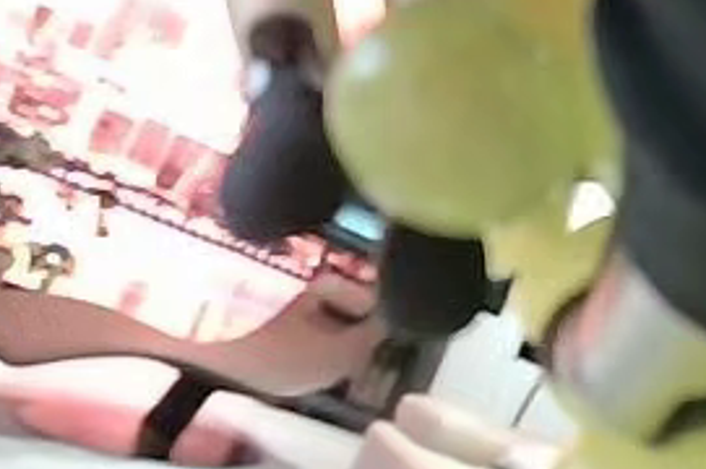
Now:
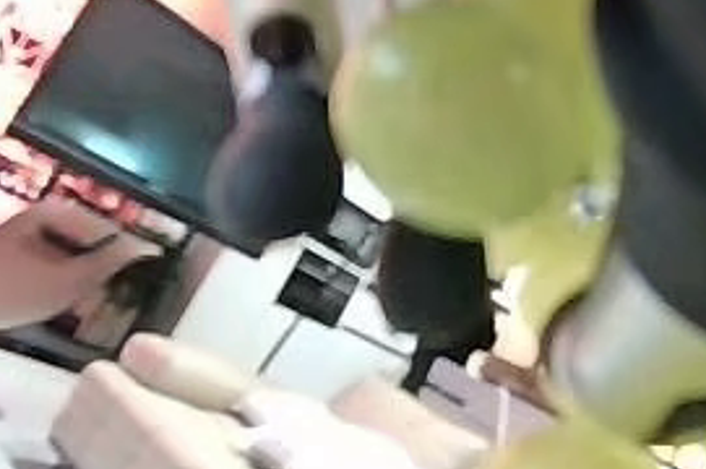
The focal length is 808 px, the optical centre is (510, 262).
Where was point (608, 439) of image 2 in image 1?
on the gripper
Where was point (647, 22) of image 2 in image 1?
on the gripper
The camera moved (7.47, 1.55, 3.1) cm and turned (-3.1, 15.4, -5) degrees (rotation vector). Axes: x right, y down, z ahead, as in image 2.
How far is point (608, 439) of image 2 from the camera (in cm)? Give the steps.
Same point in image 1: it moves with the camera, so can't triangulate
Estimated depth ≈ 9.9 cm
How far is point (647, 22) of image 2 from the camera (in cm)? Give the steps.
Same point in image 1: it moves with the camera, so can't triangulate
Estimated depth ≈ 5.9 cm
